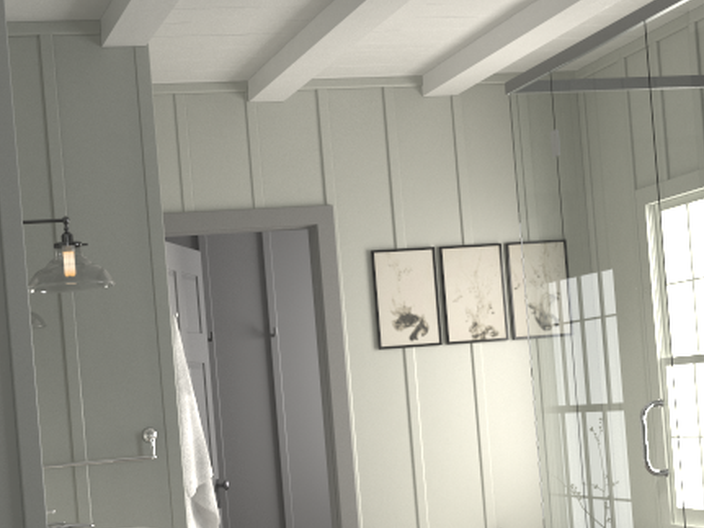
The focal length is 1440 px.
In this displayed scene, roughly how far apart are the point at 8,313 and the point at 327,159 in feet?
11.3

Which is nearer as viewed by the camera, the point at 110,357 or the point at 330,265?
the point at 110,357

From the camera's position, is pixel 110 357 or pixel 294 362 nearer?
pixel 110 357

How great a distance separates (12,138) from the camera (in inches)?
140

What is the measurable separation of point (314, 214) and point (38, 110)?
5.67 ft

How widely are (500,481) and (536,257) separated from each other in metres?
2.09

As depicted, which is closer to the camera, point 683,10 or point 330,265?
point 683,10

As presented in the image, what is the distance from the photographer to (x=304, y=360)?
316 inches

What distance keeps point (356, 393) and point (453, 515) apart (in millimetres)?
745

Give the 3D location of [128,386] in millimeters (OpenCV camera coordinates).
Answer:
(-835, 454, 5346)

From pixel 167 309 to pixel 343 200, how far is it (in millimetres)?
1601

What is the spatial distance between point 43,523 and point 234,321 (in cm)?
448

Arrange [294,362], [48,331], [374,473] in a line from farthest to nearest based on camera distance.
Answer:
[294,362]
[374,473]
[48,331]

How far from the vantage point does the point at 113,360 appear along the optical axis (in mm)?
5341

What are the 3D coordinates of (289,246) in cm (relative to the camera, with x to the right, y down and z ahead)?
(-35, -10, 808)

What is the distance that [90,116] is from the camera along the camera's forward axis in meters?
5.42

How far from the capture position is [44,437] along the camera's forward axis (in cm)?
522

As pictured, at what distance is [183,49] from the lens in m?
6.03

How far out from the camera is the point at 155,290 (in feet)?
17.8

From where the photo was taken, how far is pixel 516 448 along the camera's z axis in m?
6.96

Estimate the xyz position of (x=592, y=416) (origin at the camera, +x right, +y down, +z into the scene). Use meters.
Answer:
(0.77, 0.50, 4.78)

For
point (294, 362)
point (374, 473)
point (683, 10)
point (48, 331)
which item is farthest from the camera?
point (294, 362)

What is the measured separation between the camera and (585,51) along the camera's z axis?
4.75 metres
